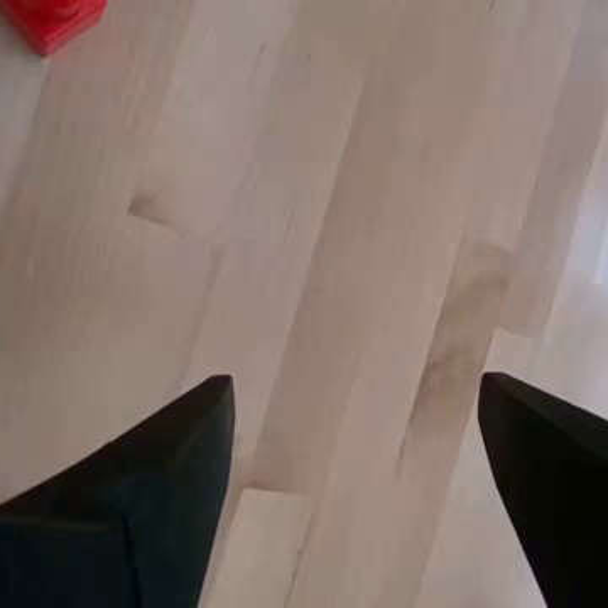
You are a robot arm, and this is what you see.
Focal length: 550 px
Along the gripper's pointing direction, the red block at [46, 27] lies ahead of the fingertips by 13.4 centimeters.
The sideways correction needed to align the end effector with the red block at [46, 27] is 10.8 centimeters left.
